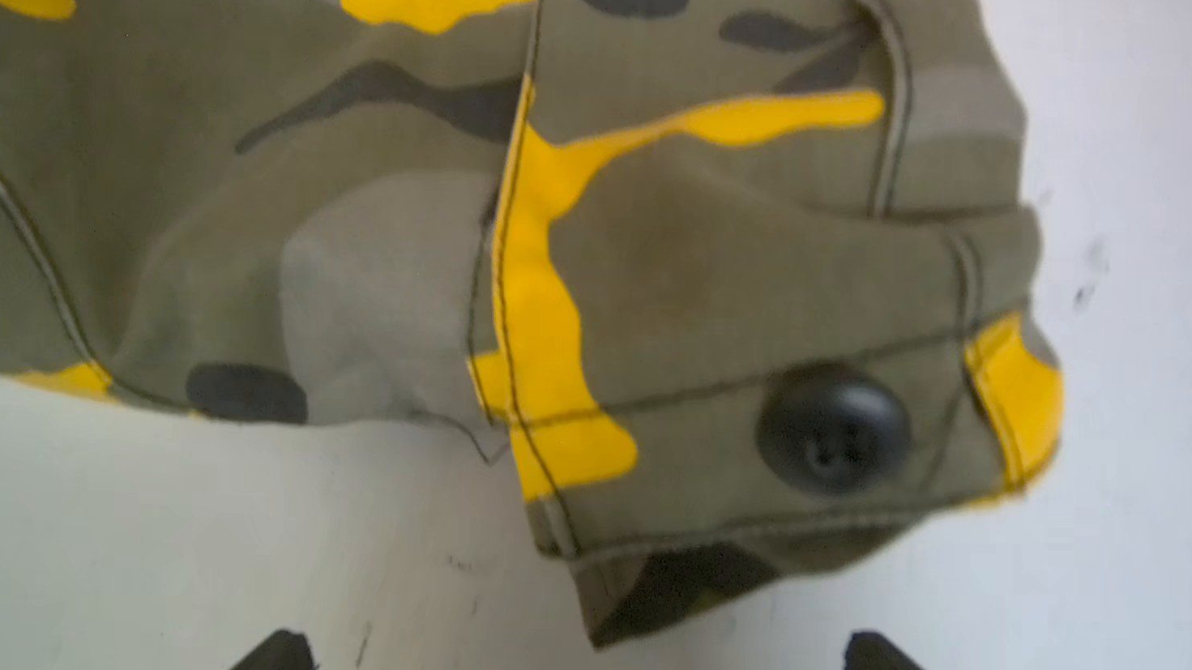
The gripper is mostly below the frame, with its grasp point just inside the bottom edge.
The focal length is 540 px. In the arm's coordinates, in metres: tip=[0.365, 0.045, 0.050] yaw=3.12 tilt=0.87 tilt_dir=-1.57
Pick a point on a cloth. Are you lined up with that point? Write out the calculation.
Cloth: at (561, 157)
Going straight down, the gripper lands at: (577, 647)
Error right in the picture: about -0.002 m
Error up in the picture: about 0.088 m
Picture right, in the arm's axes = (cos(yaw), sin(yaw)) = (cos(3.12), sin(3.12)) = (-1.000, 0.022)
Picture up, in the arm's axes = (-sin(yaw), cos(yaw)) = (-0.022, -1.000)
Move = error right * picture right + error up * picture up = -0.002 * (-1.000, 0.022) + 0.088 * (-0.022, -1.000) = (0.000, -0.088) m
New position = tip + move = (0.365, 0.045) + (0.000, -0.088) = (0.365, -0.043) m
Distance to move = sqrt(0.000^2 + (-0.088)^2) = 0.088 m
Lined up (within 0.02 m)? 0.088 >= 0.02, so no
